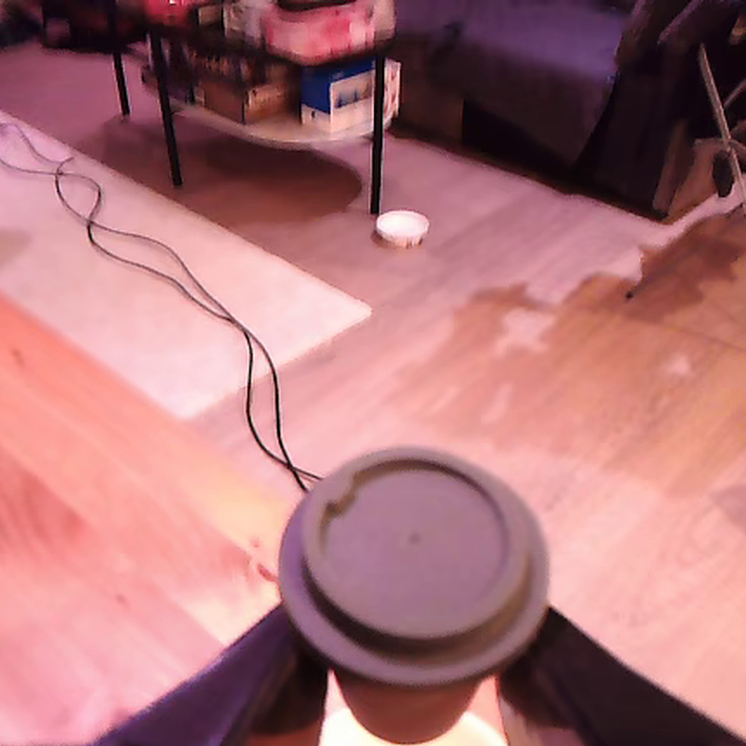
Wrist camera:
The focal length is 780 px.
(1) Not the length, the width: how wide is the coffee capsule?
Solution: 35 mm
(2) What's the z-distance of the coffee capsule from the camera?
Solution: 98 mm
